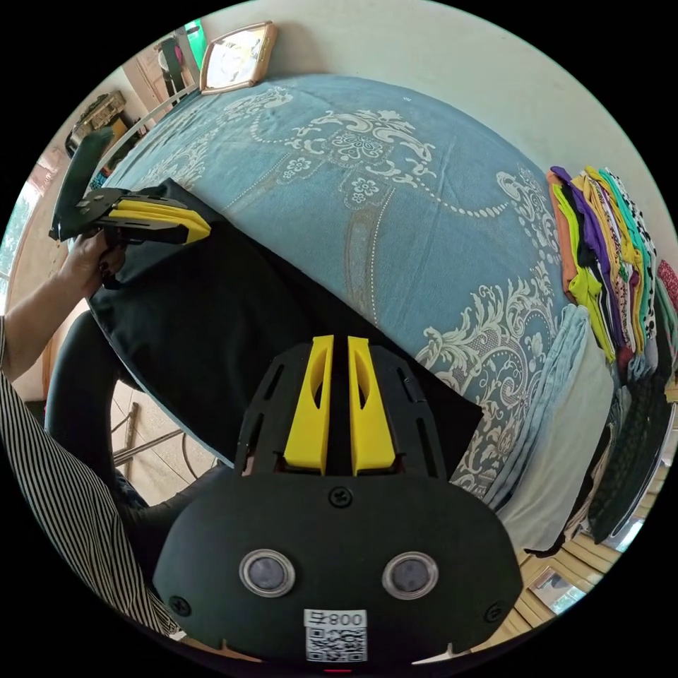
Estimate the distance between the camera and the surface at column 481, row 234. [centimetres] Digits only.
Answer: 26.2
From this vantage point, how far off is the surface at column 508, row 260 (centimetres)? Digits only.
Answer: 26.0
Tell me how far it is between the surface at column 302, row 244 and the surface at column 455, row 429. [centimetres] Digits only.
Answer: 32.7
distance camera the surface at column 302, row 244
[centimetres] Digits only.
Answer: 24.9
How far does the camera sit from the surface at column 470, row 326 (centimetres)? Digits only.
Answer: 24.8
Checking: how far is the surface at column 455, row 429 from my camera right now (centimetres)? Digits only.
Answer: 22.8
